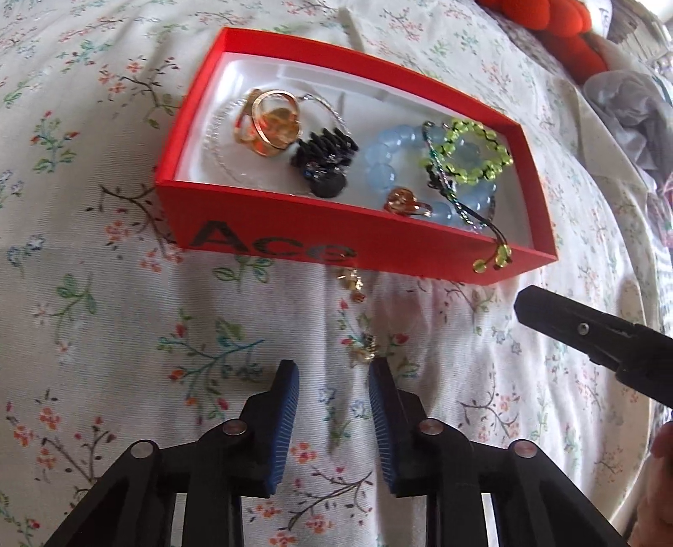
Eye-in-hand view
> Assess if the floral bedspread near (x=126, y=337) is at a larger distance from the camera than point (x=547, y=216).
No.
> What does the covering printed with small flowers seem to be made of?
fabric
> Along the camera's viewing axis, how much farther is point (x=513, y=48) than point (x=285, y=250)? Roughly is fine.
My estimate is 7 in.
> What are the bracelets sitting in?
a red box
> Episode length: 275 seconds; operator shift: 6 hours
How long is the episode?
275 seconds
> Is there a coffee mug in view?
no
